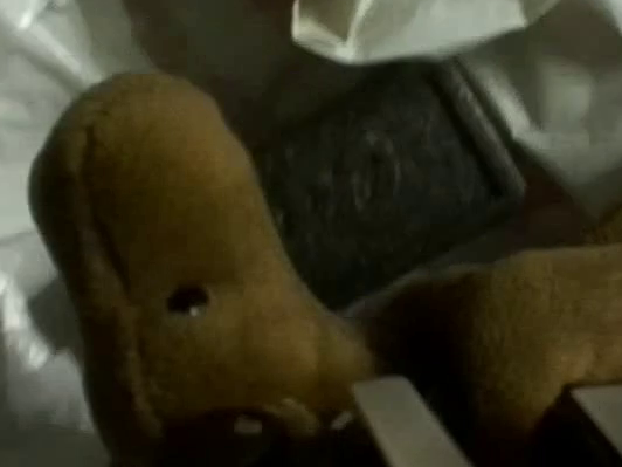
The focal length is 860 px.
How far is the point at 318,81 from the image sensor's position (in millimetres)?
261

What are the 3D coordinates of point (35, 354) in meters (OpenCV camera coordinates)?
(-0.086, 0.038, 0.271)

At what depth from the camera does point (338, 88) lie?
10.19 inches

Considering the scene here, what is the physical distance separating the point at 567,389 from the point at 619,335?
0.011m

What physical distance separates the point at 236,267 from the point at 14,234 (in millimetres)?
166

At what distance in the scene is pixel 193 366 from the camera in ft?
0.411

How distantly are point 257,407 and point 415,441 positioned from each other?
0.026 metres

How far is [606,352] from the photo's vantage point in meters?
0.125

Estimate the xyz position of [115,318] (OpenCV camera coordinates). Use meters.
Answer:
(-0.028, 0.012, 0.125)

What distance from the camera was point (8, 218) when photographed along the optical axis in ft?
0.893

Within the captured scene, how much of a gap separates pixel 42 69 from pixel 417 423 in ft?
0.636

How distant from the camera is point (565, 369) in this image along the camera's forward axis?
0.405 ft

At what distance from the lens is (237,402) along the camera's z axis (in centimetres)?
12.6

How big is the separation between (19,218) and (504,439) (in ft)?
0.641

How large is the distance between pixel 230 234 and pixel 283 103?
0.476ft

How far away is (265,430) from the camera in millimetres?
122

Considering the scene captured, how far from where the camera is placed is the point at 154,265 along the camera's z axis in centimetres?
12.6

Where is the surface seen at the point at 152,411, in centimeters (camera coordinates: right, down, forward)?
(-2.3, 2.6, 12.5)
